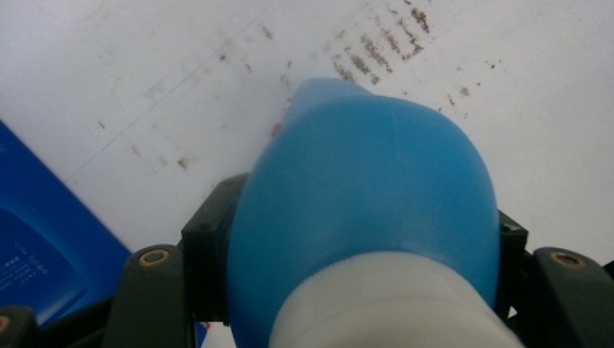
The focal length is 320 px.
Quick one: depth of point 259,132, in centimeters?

About 21.1 cm.

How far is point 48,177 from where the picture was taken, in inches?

About 8.3 in.

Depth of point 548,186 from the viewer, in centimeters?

About 22.4 cm.

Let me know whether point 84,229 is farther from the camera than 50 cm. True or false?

False.

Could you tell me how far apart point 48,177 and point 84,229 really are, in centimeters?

About 4.3 cm.

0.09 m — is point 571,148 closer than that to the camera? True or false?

False.

